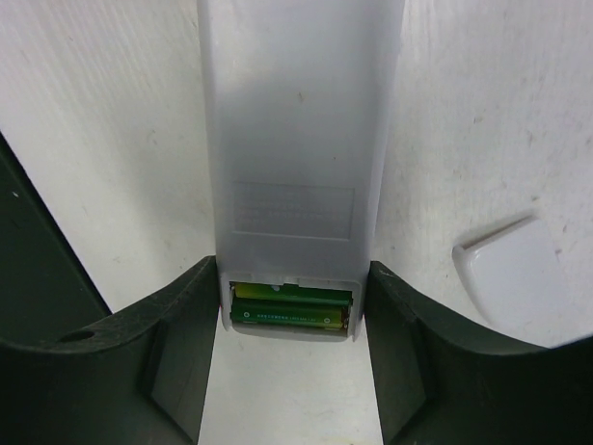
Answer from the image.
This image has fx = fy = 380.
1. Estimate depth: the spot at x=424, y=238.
152 millimetres
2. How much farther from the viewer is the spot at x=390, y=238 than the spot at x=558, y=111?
32 millimetres
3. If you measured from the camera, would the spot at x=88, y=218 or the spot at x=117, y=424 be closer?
the spot at x=117, y=424
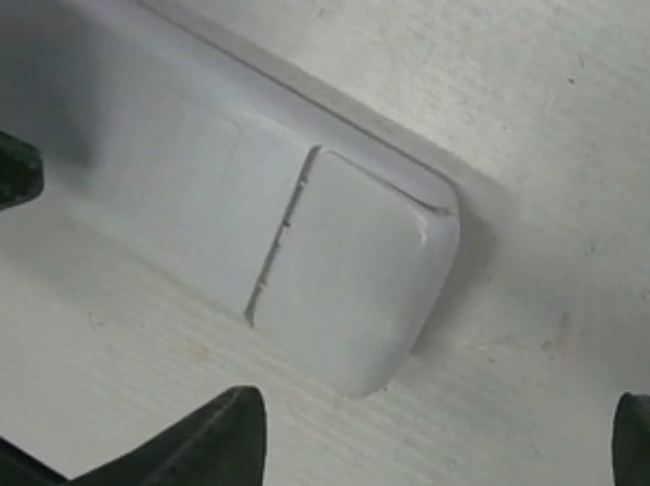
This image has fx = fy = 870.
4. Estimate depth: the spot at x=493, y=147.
189 millimetres
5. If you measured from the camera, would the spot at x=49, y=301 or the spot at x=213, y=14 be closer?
the spot at x=213, y=14
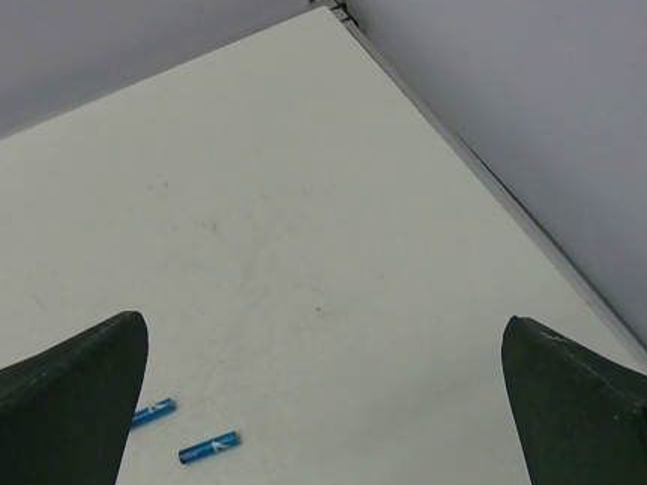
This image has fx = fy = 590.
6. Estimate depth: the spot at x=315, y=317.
475 millimetres
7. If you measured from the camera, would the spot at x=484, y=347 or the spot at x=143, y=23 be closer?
the spot at x=484, y=347
